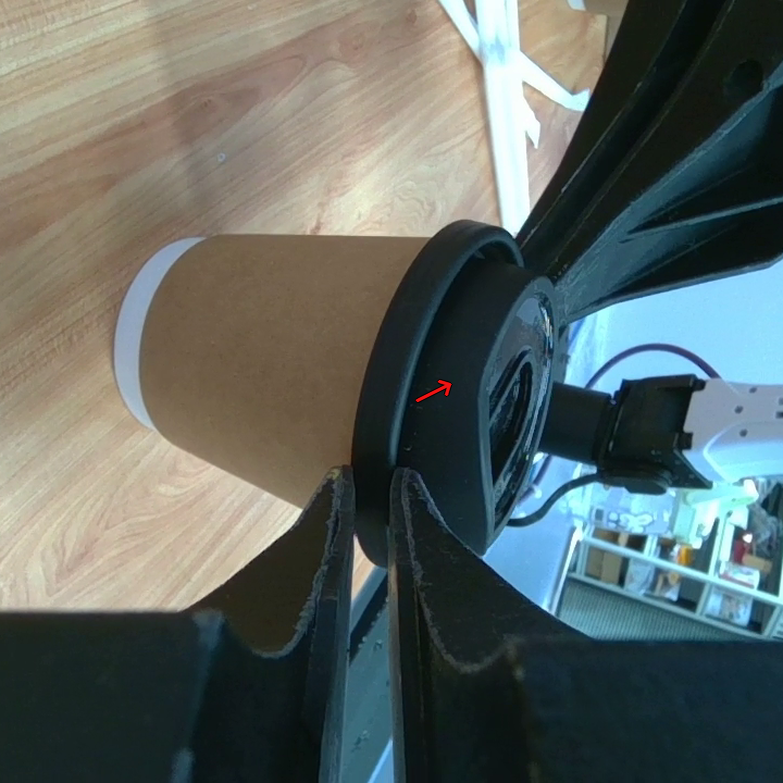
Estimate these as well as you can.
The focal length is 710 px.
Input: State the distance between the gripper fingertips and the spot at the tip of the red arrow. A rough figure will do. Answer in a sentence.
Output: The separation between the fingertips and the spot at the tip of the red arrow measures 3 cm.
